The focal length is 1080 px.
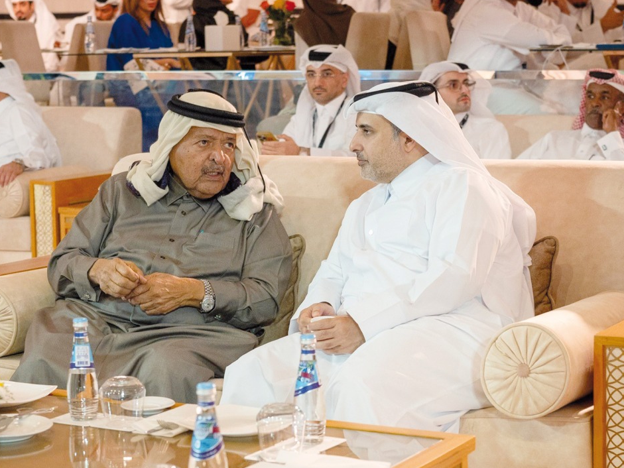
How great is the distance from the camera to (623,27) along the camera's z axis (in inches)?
305

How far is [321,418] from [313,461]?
17 centimetres

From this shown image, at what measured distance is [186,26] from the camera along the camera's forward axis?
9.11 m

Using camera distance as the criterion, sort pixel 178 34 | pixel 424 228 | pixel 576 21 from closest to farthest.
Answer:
1. pixel 424 228
2. pixel 576 21
3. pixel 178 34

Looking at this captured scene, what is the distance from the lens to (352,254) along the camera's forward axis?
129 inches

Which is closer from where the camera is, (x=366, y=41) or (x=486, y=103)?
(x=486, y=103)

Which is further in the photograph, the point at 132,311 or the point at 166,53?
the point at 166,53

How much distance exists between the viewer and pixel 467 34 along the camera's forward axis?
7.06 meters

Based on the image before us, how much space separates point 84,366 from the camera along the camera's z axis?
2.51 metres

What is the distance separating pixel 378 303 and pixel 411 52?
451cm

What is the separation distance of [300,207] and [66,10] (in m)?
13.4

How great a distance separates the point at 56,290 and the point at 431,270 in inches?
50.4

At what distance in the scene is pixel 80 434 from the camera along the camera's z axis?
2417 millimetres

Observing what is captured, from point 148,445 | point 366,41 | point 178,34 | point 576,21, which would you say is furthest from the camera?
point 178,34

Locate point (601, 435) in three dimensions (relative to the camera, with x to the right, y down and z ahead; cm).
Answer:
(70, 49, 266)

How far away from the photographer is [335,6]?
27.2ft

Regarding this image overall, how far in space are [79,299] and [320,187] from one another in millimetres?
916

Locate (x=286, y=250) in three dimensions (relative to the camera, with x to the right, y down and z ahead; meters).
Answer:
(-0.08, 0.05, 3.49)

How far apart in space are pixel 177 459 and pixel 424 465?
20.1 inches

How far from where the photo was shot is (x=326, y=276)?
131 inches

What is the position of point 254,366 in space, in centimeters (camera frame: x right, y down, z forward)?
(-16, 38, 308)

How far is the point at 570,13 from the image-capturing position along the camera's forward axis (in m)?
9.09

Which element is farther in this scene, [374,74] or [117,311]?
[374,74]
